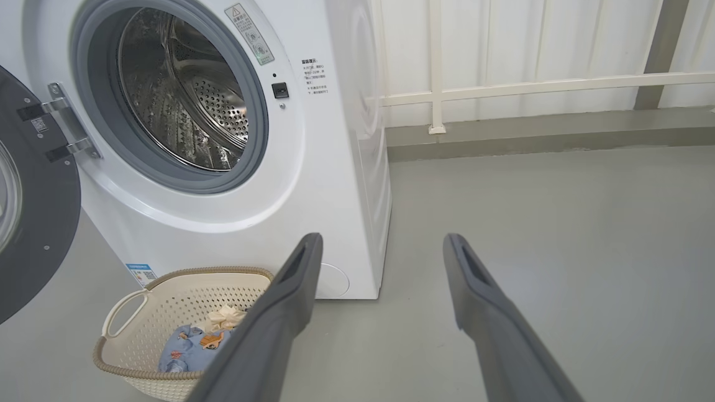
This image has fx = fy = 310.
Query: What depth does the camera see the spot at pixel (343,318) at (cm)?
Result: 64.1
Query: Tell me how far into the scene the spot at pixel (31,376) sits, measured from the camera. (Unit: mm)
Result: 645
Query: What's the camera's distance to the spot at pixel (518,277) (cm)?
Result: 65.5
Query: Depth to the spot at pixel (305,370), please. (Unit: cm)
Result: 55.9
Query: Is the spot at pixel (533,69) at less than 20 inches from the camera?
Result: No.
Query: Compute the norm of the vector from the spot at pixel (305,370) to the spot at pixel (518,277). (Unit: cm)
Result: 46.6
